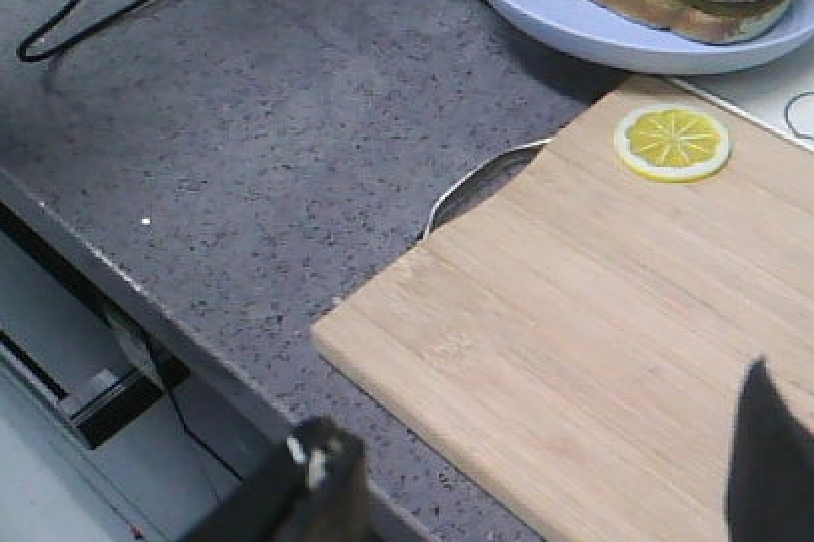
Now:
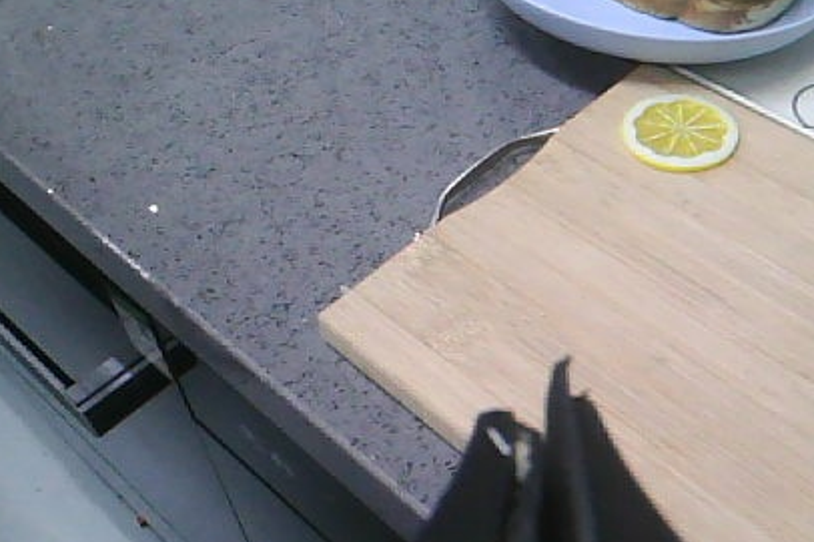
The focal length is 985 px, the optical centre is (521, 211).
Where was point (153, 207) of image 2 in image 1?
[146, 220]
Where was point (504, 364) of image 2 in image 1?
[497, 375]
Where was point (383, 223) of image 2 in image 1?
[376, 234]
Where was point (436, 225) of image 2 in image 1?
[428, 236]
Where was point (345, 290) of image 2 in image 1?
[338, 301]
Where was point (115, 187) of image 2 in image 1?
[107, 200]
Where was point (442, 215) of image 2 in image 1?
[434, 226]
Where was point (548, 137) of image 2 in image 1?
[540, 147]
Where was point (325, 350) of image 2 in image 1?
[318, 362]
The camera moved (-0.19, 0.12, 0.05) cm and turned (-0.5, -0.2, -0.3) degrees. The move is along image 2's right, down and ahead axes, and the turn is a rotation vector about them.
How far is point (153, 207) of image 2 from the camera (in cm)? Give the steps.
Same point in image 1: (146, 220)
Lens distortion: small
Without the rotation = (146, 220) rotated by (0.5, 0.2, 0.3) degrees = (150, 209)
Disparity in x = 150 − 153 = -3 px, too small to triangulate
Depth by eye ≈ 48.8 cm
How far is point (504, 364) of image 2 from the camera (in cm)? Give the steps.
Same point in image 1: (497, 375)
Lens distortion: small
Without the rotation = (497, 375) rotated by (0.5, 0.2, 0.3) degrees = (500, 366)
Disparity in x = 500 − 504 = -4 px, too small to triangulate
Depth by eye ≈ 40.1 cm
